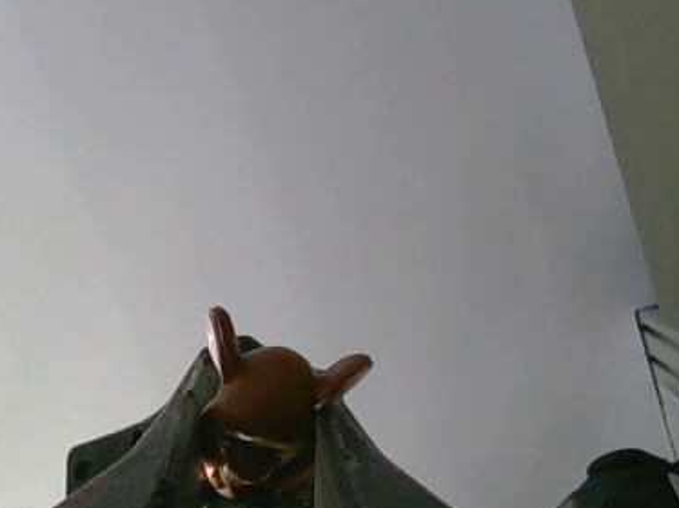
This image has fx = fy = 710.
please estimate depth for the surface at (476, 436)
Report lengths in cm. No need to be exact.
Approx. 67 centimetres.

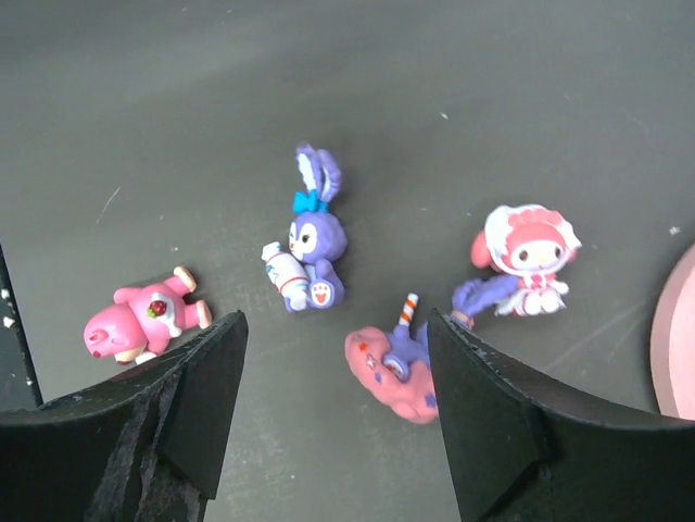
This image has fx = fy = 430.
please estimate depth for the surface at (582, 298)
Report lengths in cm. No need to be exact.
Approx. 26 centimetres.

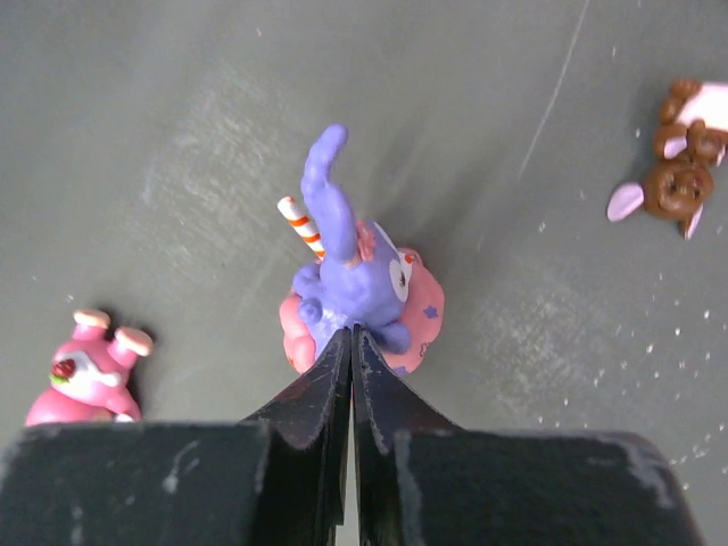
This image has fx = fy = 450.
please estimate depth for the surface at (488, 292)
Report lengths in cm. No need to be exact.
Approx. 18 centimetres.

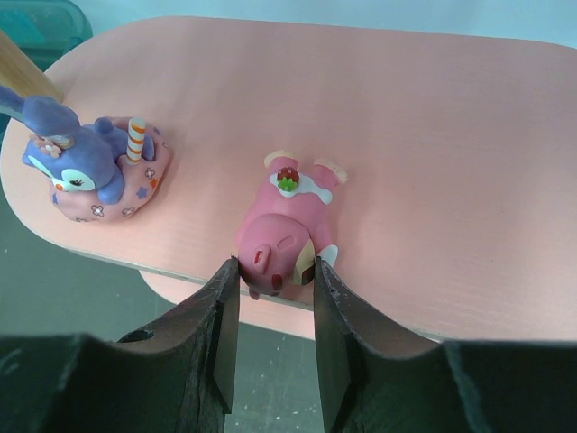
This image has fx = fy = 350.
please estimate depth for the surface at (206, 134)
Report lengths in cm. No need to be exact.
Approx. 20 centimetres.

